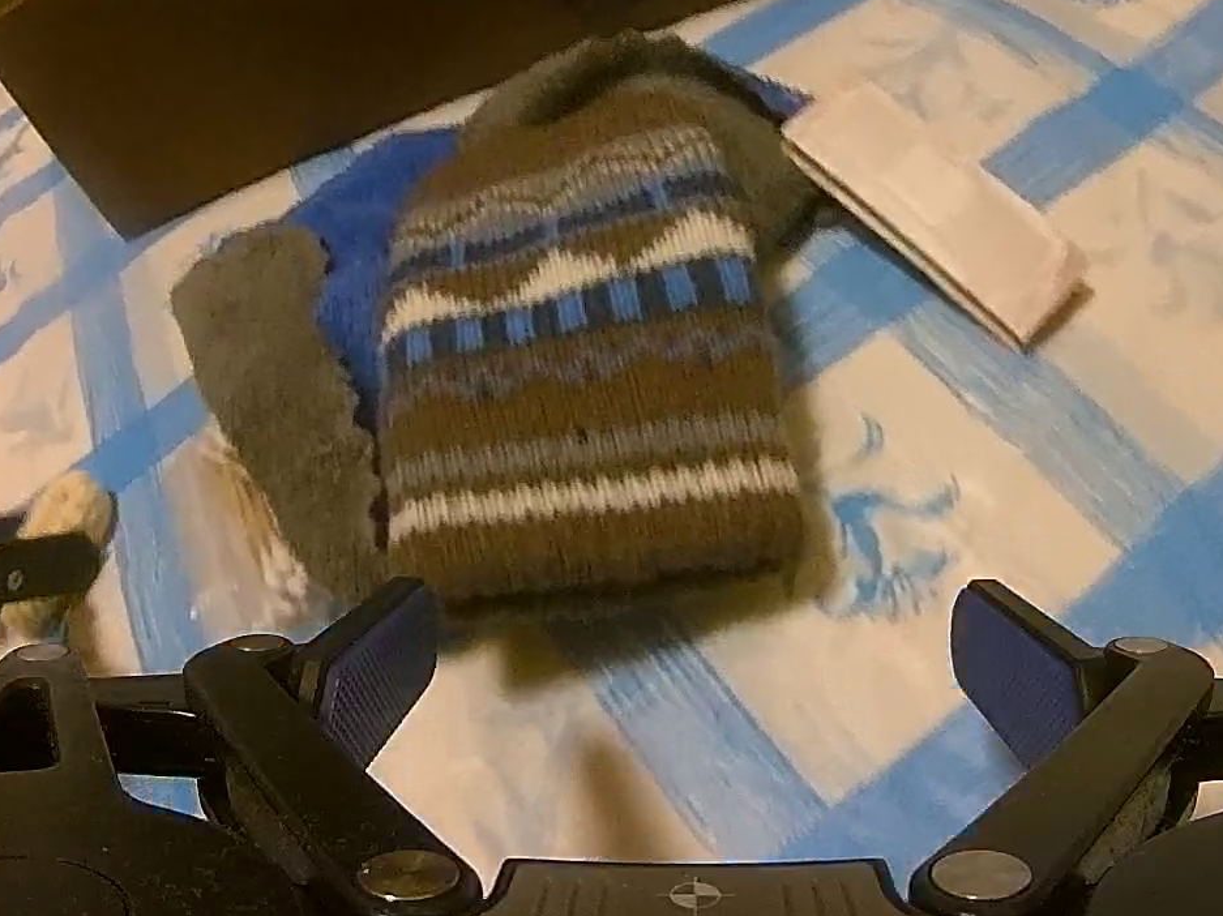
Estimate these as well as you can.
Input: Suppose you stand behind the camera facing the same way. Which shoulder, left or right, is the grey fuzzy sock at (278,398) closer to?
Output: left
Input: Were the photo printed and hung upside down on a wall, which of the white flat packet at (932,214) or the grey fuzzy sock at (278,398) would be seen nearer the ceiling?
Output: the grey fuzzy sock
Input: If things can only be pushed rightward in the camera's view, which of the brown patterned knit sock at (586,371) or the white flat packet at (932,214) should be pushed to widen the gap between them?
Output: the white flat packet
